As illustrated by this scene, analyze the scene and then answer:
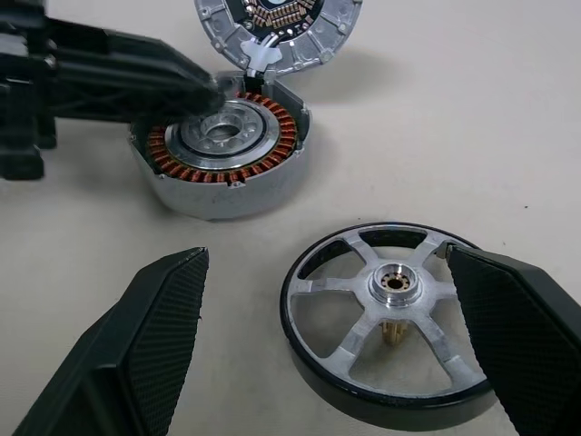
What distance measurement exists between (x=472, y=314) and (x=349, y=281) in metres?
0.049

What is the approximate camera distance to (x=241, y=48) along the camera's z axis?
20.6 centimetres

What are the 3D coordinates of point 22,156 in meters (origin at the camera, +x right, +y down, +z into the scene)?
(-0.101, -0.024, 0.135)

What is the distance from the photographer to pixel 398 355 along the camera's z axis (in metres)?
0.139

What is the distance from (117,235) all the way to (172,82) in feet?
0.259

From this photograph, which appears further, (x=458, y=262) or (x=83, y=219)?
(x=83, y=219)

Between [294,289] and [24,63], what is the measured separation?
127 millimetres

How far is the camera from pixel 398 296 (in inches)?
4.76

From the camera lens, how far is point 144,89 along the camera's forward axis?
0.150 m

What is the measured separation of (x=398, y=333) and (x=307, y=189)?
0.088m

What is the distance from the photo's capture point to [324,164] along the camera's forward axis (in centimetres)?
20.6

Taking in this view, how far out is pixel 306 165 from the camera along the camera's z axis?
18.8 centimetres

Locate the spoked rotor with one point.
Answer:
(391, 322)

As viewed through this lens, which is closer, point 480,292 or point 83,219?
point 480,292

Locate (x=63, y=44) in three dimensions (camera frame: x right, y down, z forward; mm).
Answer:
(-94, -74, 150)

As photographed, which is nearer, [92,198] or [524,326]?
[524,326]

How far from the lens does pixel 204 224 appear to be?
0.180 m

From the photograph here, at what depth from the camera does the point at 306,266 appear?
150 mm
